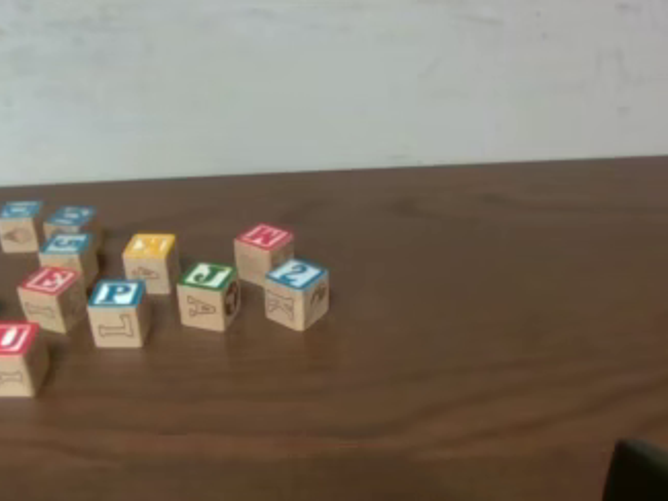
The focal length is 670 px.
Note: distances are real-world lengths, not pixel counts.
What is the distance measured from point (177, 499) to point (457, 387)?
0.526 feet

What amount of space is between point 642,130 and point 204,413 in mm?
492

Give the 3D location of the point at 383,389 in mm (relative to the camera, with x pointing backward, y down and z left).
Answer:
(-365, 75, -25)

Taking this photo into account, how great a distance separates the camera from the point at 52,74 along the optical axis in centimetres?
56.0

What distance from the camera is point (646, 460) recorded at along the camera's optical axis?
8.8 cm

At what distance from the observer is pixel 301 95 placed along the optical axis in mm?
592

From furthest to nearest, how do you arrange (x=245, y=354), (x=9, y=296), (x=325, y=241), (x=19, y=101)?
(x=19, y=101), (x=325, y=241), (x=9, y=296), (x=245, y=354)

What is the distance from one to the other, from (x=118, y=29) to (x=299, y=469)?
16.06 inches

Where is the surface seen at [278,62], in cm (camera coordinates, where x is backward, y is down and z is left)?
(-57.6, -16.1, 4.9)

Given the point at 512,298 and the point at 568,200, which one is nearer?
the point at 512,298

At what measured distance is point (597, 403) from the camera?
360 millimetres

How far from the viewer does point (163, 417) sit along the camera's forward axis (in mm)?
341

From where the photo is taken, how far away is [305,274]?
406mm

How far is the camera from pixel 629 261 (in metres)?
0.484

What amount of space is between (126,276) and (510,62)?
1.218ft

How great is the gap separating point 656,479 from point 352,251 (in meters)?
0.413

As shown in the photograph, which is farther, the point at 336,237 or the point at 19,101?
the point at 19,101

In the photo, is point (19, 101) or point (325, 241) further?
point (19, 101)

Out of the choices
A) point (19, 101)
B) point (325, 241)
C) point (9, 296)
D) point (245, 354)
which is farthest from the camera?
point (19, 101)

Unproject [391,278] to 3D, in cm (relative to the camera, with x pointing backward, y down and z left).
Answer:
(-46.5, 1.9, -3.7)

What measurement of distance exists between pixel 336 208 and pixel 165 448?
28.5cm

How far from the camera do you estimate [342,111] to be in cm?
60.4

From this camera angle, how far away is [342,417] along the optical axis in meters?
0.345
